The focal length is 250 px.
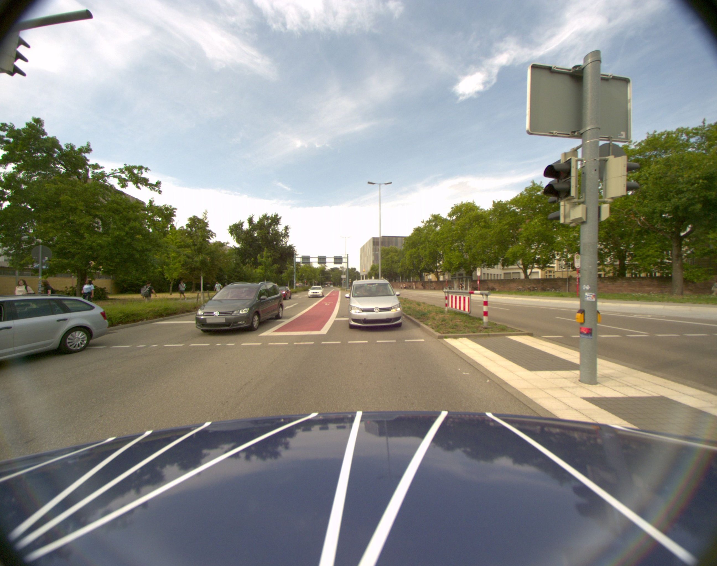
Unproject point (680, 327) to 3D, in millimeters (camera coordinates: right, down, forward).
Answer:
(10301, 1340, 8098)

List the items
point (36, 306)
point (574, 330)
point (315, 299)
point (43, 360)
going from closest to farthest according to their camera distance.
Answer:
point (36, 306) < point (43, 360) < point (574, 330) < point (315, 299)

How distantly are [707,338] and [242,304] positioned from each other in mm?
13311

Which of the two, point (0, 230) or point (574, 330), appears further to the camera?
point (0, 230)

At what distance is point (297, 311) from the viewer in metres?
15.8

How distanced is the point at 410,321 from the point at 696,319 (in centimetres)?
1120

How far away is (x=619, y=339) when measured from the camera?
667cm

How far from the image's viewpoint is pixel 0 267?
2140cm

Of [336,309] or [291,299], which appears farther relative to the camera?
[291,299]

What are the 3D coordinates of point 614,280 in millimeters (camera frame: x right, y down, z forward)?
(33033, -667, 32717)

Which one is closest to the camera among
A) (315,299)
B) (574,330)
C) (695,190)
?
(574,330)

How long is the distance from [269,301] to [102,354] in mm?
4877

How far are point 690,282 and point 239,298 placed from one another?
148ft

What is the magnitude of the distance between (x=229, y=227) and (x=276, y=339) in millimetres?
57495

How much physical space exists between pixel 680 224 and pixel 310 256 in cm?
4707

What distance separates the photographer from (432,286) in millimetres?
62630

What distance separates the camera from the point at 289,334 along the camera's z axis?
854 cm

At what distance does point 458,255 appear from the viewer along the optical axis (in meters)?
46.5

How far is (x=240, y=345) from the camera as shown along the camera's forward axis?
7.09 metres

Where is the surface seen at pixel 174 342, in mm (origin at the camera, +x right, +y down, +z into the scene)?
(-5635, 1732, 7640)

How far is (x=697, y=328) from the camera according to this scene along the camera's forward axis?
782 centimetres

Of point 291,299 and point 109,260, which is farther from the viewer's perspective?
point 291,299

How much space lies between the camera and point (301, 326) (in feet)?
32.6
